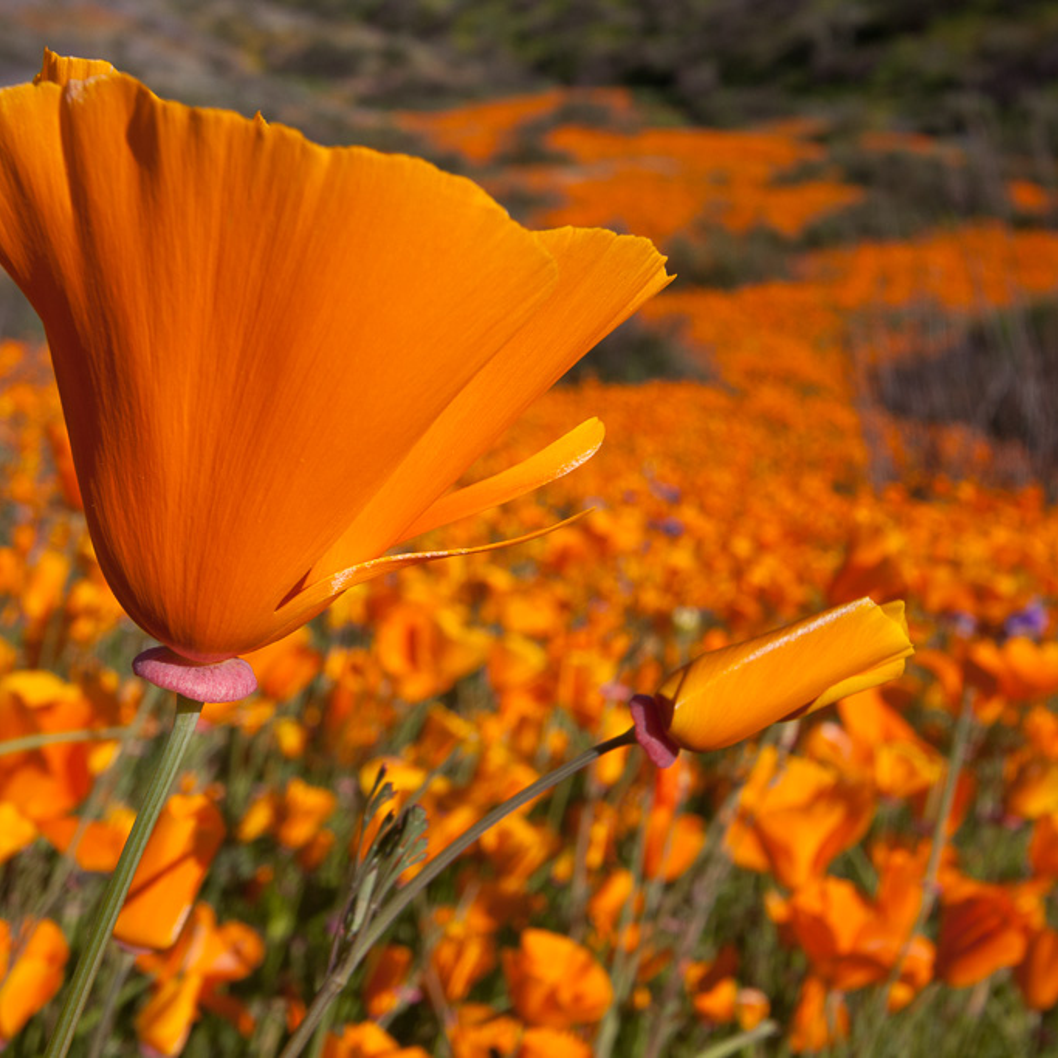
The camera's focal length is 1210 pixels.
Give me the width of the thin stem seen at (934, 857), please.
0.2 centimeters
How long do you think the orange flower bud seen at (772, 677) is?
2.0 centimeters
